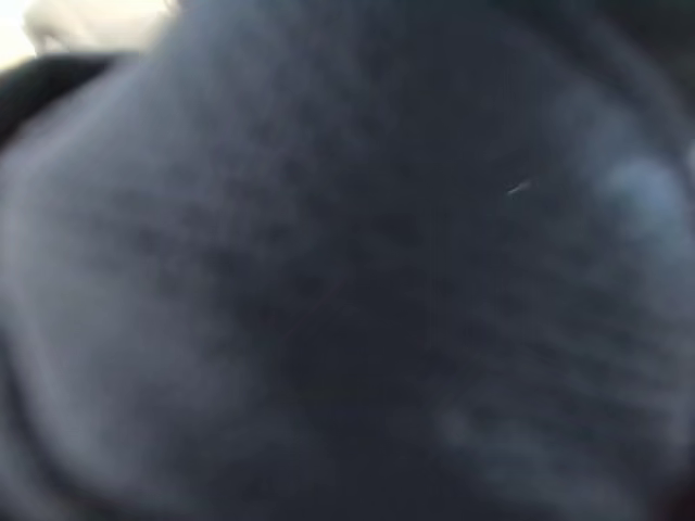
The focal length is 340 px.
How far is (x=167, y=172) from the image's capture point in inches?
3.25

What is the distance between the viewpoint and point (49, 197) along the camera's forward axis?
0.078m

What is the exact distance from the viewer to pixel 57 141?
8.2 cm

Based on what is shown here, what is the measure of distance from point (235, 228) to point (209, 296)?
1.8 centimetres

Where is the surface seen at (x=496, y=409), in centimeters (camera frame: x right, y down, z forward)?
(3.3, 3.1, 8.0)

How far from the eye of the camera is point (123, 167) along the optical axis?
81 mm

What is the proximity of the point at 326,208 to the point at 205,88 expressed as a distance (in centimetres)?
4.4

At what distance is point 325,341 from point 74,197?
67 mm

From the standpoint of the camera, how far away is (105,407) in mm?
67

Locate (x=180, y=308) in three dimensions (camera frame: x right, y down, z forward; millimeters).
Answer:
(-39, 6, 76)

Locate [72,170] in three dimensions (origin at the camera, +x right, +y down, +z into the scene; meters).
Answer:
(-0.067, -0.026, 0.080)

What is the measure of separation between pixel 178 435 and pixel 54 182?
65 millimetres

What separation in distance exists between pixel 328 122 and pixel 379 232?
33mm

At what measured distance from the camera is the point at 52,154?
0.266 ft

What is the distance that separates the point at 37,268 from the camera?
7.4 centimetres

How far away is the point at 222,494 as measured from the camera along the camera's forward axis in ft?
0.208

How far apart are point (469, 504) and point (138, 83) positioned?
124 mm

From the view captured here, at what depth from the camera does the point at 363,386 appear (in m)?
0.076
